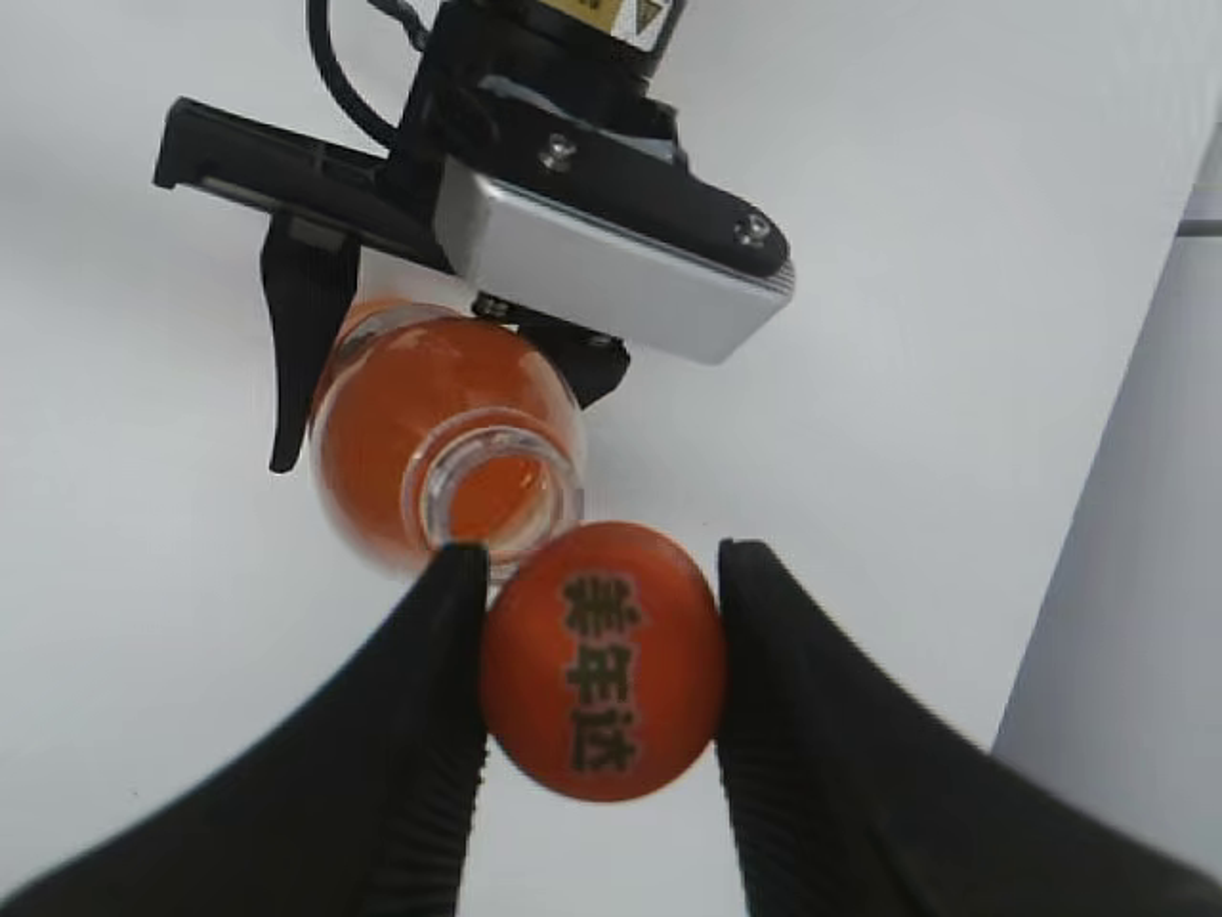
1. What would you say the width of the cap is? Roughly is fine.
3 cm
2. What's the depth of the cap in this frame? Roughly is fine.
10 cm
